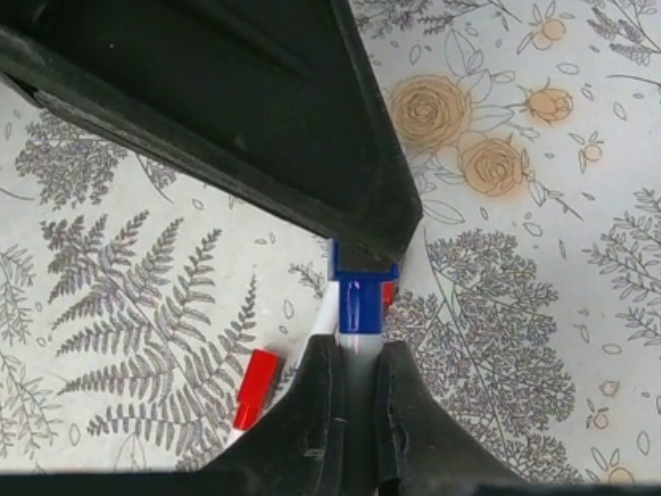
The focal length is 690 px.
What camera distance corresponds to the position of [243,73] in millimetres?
123

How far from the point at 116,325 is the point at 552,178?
20.5 cm

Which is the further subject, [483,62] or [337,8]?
[483,62]

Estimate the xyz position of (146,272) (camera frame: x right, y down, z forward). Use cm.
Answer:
(-8.4, 1.2, 32.0)

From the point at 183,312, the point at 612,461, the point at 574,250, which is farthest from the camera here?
the point at 183,312

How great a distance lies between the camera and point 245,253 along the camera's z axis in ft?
1.030

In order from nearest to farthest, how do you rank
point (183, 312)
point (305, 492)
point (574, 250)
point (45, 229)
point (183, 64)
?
point (305, 492) < point (183, 64) < point (574, 250) < point (183, 312) < point (45, 229)

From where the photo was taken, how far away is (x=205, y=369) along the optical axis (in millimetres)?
302

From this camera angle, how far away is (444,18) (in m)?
0.329

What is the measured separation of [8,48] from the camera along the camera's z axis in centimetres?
10.4

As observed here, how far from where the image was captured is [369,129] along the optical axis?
0.424 ft

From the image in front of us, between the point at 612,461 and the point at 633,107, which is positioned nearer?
the point at 612,461

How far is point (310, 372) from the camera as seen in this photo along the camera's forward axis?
0.118 m

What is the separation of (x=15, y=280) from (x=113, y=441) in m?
0.093

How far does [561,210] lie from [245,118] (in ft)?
0.674

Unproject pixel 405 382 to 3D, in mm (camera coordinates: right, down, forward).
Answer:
(13, 22, 113)

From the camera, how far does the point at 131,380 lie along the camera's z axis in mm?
307

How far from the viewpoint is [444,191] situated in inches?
12.01

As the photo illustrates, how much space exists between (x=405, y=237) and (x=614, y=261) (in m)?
0.184

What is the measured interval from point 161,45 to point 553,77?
23.6 centimetres

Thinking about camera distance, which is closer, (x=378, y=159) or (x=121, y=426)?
(x=378, y=159)

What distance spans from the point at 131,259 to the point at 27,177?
72 mm

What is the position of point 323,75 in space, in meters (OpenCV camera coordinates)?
(-0.001, -0.031, 0.127)
